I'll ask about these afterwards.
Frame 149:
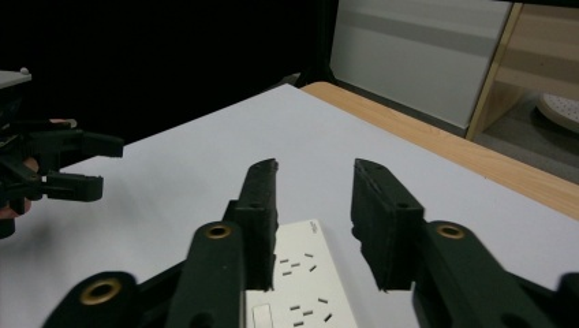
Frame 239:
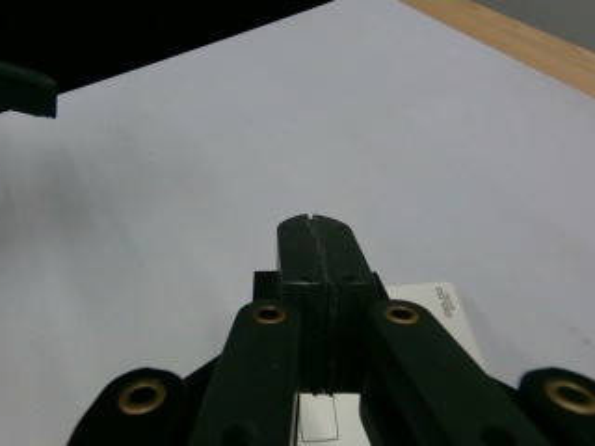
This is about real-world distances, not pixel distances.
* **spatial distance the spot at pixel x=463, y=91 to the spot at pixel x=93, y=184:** 289 millimetres
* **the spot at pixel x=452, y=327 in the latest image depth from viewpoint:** 177 millimetres
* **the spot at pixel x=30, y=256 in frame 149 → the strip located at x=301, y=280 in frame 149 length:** 296 millimetres
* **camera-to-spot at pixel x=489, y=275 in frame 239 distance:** 221 millimetres
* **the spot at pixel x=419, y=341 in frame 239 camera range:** 64 millimetres
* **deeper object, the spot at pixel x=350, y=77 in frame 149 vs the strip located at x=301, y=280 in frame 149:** The spot at pixel x=350, y=77 in frame 149
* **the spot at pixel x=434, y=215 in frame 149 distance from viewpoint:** 331 millimetres
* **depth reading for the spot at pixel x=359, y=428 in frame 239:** 153 millimetres
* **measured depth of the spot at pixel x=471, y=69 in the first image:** 1278 millimetres
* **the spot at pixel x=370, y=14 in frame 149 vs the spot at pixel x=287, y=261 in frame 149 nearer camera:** The spot at pixel x=287, y=261 in frame 149
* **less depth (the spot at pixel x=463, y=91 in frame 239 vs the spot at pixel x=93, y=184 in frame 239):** The spot at pixel x=93, y=184 in frame 239
